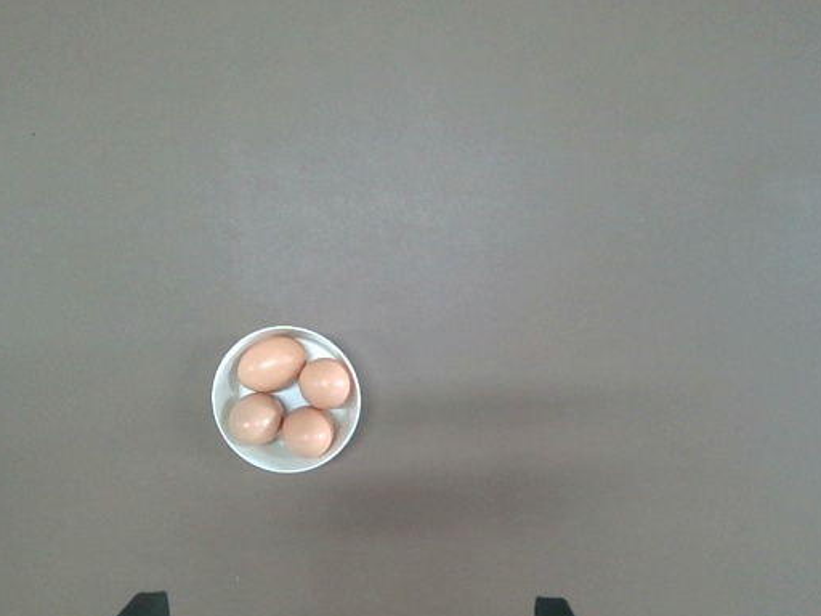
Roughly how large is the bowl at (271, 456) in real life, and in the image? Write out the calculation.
True size ≈ 12.0 cm
Edges: (212, 399), (359, 399)
Apparent size = 359 − 212 = 147 px
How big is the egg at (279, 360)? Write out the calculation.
True size ≈ 5.7 cm
Edges: (238, 378), (303, 351)
Apparent size = √((303 − 238)² + (378 − 351)²) = 70 px
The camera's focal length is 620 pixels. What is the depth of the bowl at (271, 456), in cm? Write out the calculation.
Depth = focal length × true size ÷ apparent size = 620 × 12.0 ÷ 147 = 50.6 cm
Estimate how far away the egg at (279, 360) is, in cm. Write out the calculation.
Depth = focal length × true size ÷ apparent size = 620 × 5.7 ÷ 70 = 50.5 cm
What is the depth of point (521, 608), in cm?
57.5
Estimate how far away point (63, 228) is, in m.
0.52
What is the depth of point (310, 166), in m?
0.52
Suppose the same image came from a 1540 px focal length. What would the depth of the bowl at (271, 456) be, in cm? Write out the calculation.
Depth = focal length × true size ÷ apparent size = 1540 × 12.0 ÷ 147 = 125.7 cm
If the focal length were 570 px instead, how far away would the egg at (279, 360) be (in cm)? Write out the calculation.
Depth = focal length × true size ÷ apparent size = 570 × 5.7 ÷ 70 = 46.4 cm
